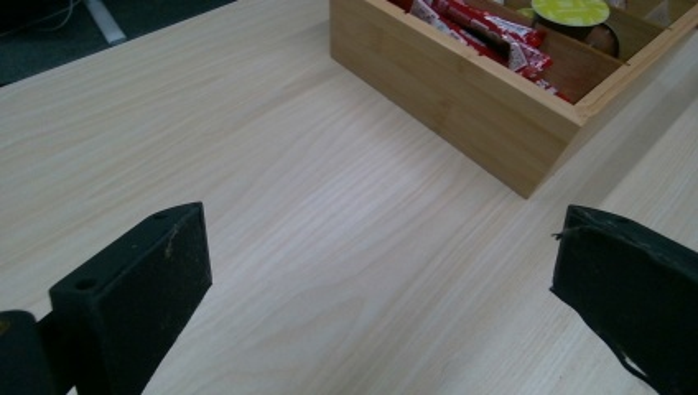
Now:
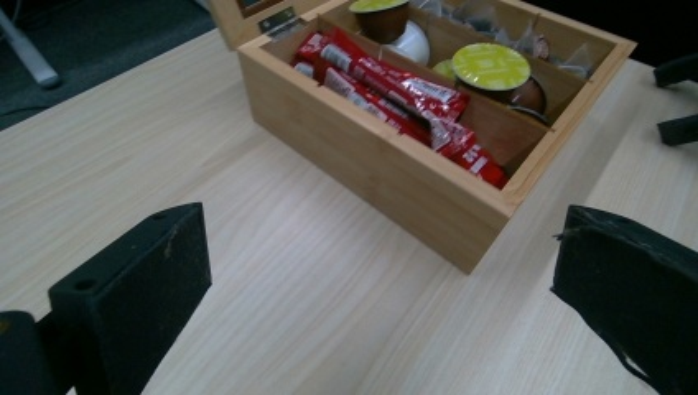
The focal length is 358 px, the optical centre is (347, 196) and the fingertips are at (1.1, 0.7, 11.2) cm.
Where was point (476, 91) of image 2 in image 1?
[554, 28]
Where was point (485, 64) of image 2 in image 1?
[564, 4]
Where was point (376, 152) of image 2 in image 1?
[453, 73]
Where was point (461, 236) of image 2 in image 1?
[527, 154]
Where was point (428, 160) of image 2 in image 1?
[506, 77]
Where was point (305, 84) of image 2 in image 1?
[392, 11]
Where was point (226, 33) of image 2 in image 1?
out of view
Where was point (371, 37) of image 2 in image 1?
out of view
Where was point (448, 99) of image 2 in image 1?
[525, 34]
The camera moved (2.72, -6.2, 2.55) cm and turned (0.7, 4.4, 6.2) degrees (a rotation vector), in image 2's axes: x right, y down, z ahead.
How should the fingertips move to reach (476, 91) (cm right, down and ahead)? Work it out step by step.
Same point in image 1: (554, 28)
Lens distortion: small
With the camera's turn undone = (554, 28) rotated by (-0.7, -4.4, -6.2) degrees = (500, 21)
Parallax in y = 21 - 91 = -70 px
Pixels from centre = 21 - 196 = -175 px
Depth = (focal length · move down - pixels from centre · move ahead) / parallax = (358 · (-6.2) - (-175) · 2.55) / (-70) = (-2219.6 - (-446.25)) / (-70) = -1773.35 / (-70) = 25.3 cm
Right of the camera = (x - centre x) · depth / focal length = (476 - 347) · 25.3 / 358 = 9.1 cm
Down from the camera = (y - centre y) · depth / focal length = (91 - 196) · 25.3 / 358 = -7.4 cm
From the fingertips = (right, down, depth) - fingertips = (9.1, -7.4, 25.3) - (1.1, 0.7, 11.2) = (8.0, -8.1, 14.1) cm
Between the fingers? no
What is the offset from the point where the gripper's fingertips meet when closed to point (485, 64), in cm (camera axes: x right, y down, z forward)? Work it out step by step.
Same point in image 1: (564, 4)
Lens distortion: small
With the camera's turn undone = (564, 4) rotated by (-0.7, -4.4, -6.2) degrees = (506, -3)
Parallax in y = -3 - 64 = -67 px
Pixels from centre = -3 - 196 = -199 px
Depth = (focal length · move down - pixels from centre · move ahead) / parallax = (358 · (-6.2) - (-199) · 2.55) / (-67) = (-2219.6 - (-507.45)) / (-67) = -1712.15 / (-67) = 25.6 cm
Right of the camera ≈ 10.0 cm
Down from the camera ≈ -9.5 cm
From the fingertips = (right, down, depth) - fingertips = (10.0, -9.5, 25.6) - (1.1, 0.7, 11.2) = (8.9, -10.2, 14.4) cm
Between the fingers? no
